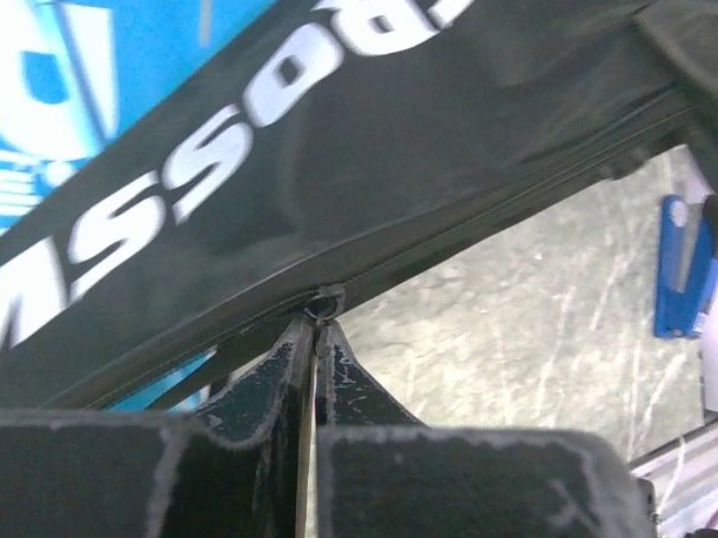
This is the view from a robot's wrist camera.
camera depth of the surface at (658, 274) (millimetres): 538
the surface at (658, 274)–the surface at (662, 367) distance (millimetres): 98
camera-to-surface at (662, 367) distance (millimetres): 541
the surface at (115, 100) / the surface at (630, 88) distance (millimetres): 235
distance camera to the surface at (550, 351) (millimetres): 446
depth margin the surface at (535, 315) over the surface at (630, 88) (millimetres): 249
